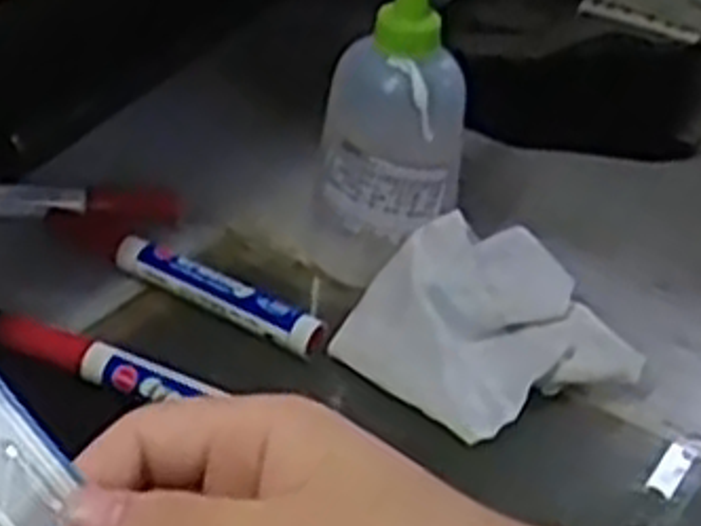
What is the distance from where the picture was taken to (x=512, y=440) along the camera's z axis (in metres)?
0.508

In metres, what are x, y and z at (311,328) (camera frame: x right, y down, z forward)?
(-0.016, 0.027, 0.531)

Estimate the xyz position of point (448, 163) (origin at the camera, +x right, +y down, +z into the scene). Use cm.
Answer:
(4.2, -4.3, 56.1)

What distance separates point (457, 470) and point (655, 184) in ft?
0.936

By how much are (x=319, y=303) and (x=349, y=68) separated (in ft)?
0.357

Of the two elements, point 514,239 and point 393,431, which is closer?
point 393,431

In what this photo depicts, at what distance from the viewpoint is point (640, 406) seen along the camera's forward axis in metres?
0.549

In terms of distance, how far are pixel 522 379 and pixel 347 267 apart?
0.101m

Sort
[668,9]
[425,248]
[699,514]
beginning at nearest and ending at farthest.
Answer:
[699,514] → [425,248] → [668,9]

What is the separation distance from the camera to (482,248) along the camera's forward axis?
58.2 centimetres

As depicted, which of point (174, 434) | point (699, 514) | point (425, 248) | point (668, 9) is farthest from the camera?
point (668, 9)

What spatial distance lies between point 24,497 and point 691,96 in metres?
0.485

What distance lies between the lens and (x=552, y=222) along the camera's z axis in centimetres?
72.5

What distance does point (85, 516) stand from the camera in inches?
12.76

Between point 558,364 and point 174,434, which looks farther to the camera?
point 558,364

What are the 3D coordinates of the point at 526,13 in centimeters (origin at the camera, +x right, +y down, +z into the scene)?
(9.5, -13.5, 70.5)

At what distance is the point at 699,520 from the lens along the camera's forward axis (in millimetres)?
506

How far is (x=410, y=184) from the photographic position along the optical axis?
1.823 feet

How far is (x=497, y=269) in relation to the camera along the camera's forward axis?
22.59 inches

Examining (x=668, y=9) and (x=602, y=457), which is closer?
(x=602, y=457)

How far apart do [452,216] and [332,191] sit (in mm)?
54

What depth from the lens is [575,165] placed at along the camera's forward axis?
73.3cm

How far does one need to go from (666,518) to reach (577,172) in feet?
0.891
